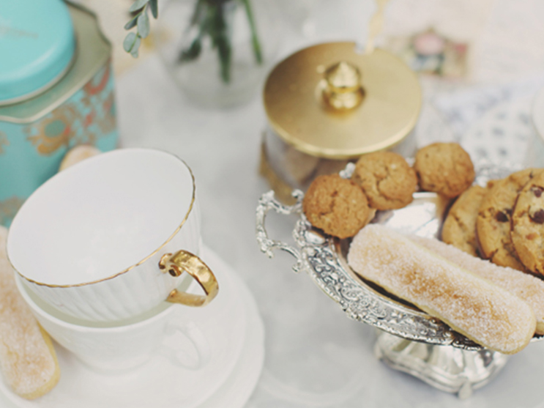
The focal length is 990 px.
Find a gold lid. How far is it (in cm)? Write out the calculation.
Position in the image: (342, 99)
Edges: (264, 99), (420, 101)
Size in pixels = √((420 − 264)² + (101 − 99)²) = 156 px
Real size ≈ 9.9 cm
Distance from the camera = focal length × real size / size in pixels = 990 × 9.9 / 156 = 62.8 cm
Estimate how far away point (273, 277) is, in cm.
64.8
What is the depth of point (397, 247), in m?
0.539
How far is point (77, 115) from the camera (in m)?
0.639
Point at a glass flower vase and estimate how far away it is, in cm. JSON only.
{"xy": [220, 35], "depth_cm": 68.5}
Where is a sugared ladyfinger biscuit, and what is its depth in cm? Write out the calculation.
Position in the image: (442, 289)
Edges: (353, 241), (530, 338)
Size in pixels = √((530 − 353)² + (338 − 241)²) = 202 px
Real size ≈ 10.6 cm
Distance from the camera = focal length × real size / size in pixels = 990 × 10.6 / 202 = 52.0 cm
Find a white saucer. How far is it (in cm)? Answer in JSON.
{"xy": [122, 398], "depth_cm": 56.5}
